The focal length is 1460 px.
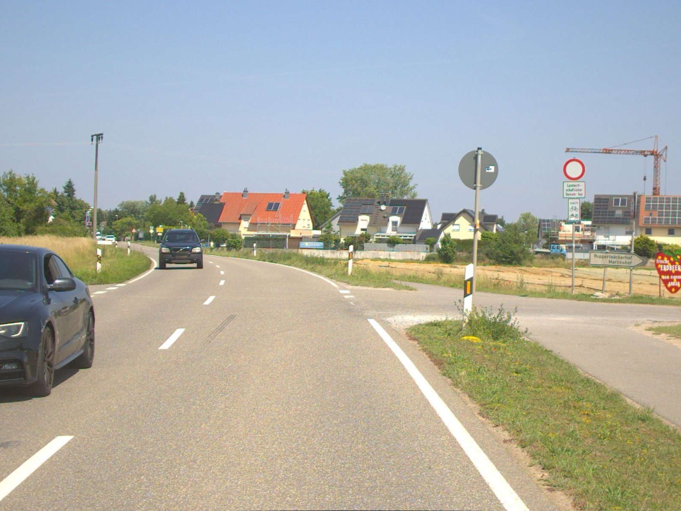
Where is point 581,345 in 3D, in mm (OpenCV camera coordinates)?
(3652, 1350, 22047)

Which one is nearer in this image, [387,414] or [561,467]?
[561,467]

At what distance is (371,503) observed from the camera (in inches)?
324

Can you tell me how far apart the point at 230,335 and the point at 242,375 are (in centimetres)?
585

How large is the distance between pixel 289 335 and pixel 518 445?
1078 cm

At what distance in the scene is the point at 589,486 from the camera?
865cm

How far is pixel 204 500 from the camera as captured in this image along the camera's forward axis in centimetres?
831

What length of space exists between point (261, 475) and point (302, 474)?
264mm

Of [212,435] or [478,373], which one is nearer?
[212,435]

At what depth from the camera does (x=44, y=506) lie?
8.09 metres

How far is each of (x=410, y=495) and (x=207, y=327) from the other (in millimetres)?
14485

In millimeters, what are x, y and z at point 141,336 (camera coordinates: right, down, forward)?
(-2828, 1147, 20736)

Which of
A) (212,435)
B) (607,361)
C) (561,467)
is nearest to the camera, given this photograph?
(561,467)

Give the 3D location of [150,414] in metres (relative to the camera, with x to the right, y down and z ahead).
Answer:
(-1.58, 1.31, 12.13)

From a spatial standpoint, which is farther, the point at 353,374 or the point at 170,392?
the point at 353,374

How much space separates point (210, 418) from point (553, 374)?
5.79 metres

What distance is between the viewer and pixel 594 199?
37.7 m

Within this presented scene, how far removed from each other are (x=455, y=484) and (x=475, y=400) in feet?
15.3

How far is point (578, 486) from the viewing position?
28.4 feet

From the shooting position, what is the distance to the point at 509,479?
9053 millimetres

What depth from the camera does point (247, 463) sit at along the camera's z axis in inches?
379

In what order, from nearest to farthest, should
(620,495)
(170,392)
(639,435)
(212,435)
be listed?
(620,495) < (212,435) < (639,435) < (170,392)

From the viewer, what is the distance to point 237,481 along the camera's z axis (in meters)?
8.92
